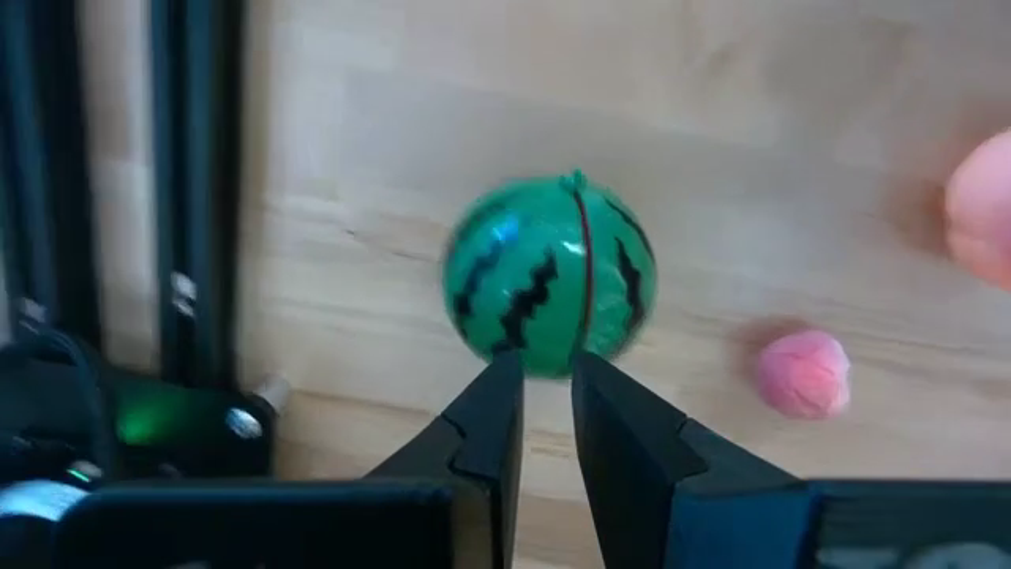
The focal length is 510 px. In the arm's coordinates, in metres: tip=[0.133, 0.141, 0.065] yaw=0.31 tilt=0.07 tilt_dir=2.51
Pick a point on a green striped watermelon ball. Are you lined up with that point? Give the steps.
Green striped watermelon ball: at (552, 275)
Spot straight below the gripper: (552, 332)
Error right in the picture: about 0.000 m
Error up in the picture: about 0.016 m
Picture right, in the arm's axes = (cos(yaw), sin(yaw)) = (cos(0.31), sin(0.31)) = (0.952, 0.305)
Picture up, in the arm's axes = (-sin(yaw), cos(yaw)) = (-0.305, 0.952)
Move = error right * picture right + error up * picture up = 0.000 * (0.952, 0.305) + 0.016 * (-0.305, 0.952) = (-0.005, 0.015) m
New position = tip + move = (0.133, 0.141) + (-0.005, 0.015) = (0.128, 0.156) m
Distance to move = sqrt((-0.005)^2 + 0.015^2) = 0.016 m
Lined up (within 0.02 m)? 0.016 < 0.02, so yes
